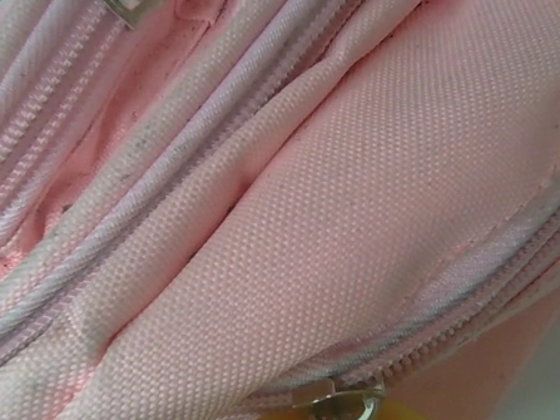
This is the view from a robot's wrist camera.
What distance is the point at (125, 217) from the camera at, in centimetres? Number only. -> 8.7
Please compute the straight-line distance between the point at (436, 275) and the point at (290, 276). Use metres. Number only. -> 0.025
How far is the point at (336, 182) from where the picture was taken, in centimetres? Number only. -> 8.3
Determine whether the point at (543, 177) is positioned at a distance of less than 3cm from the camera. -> No
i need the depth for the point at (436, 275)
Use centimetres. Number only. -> 8.3
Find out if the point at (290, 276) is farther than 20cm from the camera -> No
